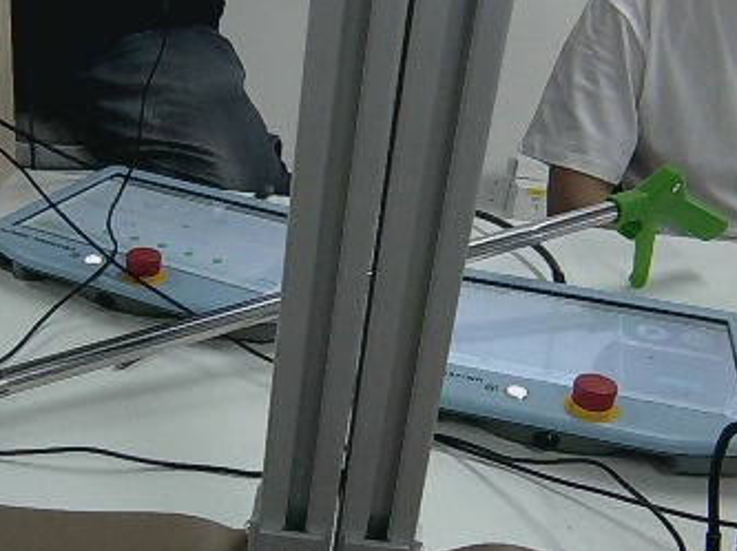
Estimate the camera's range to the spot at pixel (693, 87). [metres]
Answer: 1.316
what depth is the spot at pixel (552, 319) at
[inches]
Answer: 33.0
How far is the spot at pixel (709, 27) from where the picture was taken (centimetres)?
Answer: 131.1
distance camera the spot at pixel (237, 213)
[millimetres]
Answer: 956
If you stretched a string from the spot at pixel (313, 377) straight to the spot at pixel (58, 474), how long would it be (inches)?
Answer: 12.6
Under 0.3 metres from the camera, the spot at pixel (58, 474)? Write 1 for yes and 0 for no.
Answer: 0
